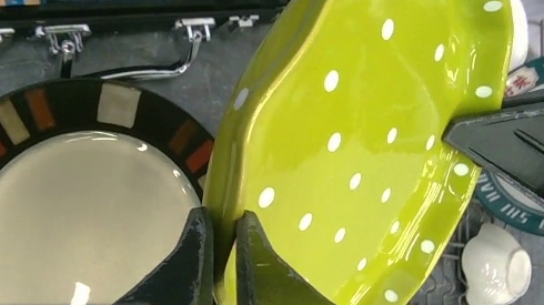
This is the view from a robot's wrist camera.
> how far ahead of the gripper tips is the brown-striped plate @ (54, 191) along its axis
96 millimeters.
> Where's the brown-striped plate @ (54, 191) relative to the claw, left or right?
Left.
